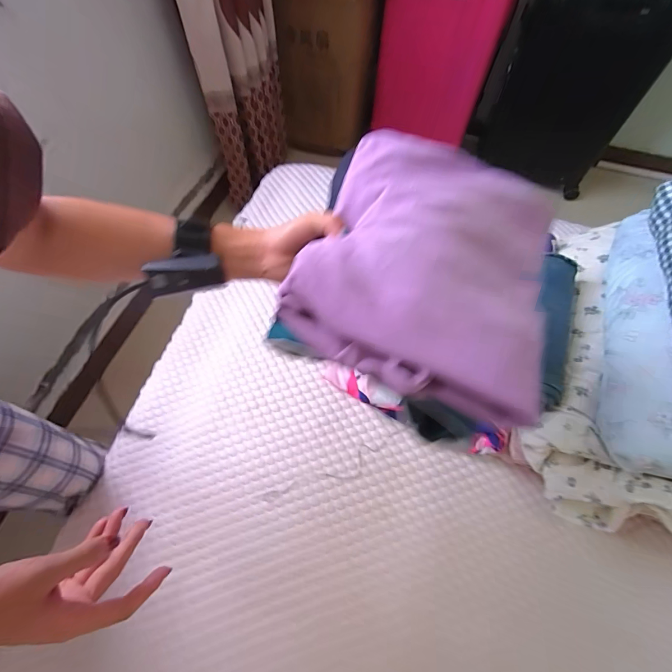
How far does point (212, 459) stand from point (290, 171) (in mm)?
705

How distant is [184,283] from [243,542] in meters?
0.435

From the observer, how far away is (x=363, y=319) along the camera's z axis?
24.2 cm

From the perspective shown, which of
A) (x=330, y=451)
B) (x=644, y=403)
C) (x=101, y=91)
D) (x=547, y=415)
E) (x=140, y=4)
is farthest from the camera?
(x=101, y=91)

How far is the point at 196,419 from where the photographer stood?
0.621 metres

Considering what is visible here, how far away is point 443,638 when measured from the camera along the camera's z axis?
0.505m

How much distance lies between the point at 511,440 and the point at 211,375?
21.08 inches

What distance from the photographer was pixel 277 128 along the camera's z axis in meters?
1.304

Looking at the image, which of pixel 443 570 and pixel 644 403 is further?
pixel 443 570

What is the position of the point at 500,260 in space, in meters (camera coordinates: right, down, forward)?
(0.131, -0.061, 0.283)

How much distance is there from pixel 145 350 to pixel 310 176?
85.0cm

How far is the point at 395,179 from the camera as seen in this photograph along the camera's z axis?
0.308 meters

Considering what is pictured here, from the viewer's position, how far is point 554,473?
0.506 meters

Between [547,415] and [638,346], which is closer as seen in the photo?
[638,346]

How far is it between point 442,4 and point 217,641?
5.269 ft

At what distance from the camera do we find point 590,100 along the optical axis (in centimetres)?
114.5

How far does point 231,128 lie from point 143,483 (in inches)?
41.49

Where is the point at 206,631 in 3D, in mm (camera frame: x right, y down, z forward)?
(-183, 415, 485)

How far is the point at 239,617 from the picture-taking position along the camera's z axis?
0.496 metres

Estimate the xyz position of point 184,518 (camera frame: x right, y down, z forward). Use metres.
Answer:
(-0.244, 0.292, 0.550)

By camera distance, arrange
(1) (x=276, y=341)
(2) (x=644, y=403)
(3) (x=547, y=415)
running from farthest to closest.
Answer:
(1) (x=276, y=341) → (3) (x=547, y=415) → (2) (x=644, y=403)

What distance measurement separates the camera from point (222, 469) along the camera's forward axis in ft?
1.911

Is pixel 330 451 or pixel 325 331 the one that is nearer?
pixel 325 331
